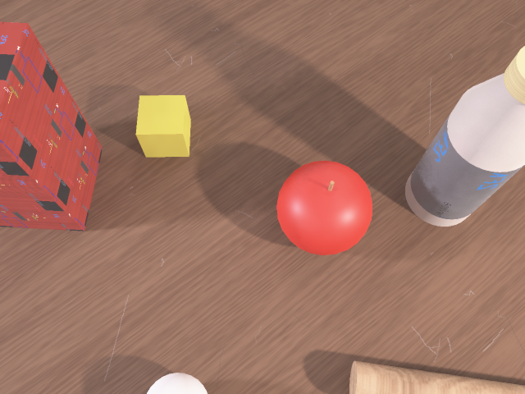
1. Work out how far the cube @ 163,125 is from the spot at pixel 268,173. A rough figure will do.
about 0.09m
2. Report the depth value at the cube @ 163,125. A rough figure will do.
about 0.35m
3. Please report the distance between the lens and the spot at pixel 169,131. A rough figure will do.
about 0.35m
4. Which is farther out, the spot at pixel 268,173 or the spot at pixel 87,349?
the spot at pixel 268,173
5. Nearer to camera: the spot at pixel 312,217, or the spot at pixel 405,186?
the spot at pixel 312,217
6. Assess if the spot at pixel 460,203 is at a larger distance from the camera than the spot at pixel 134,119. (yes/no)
no
